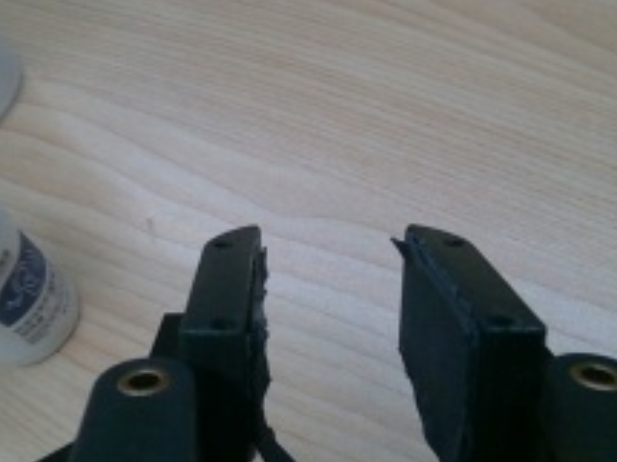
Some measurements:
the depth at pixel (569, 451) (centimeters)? 6.3
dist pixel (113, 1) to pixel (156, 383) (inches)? 8.8
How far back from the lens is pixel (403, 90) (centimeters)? 21.3
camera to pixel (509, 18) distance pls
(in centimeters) 22.5
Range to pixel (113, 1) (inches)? 10.0
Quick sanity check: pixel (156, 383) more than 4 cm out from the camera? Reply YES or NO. YES.
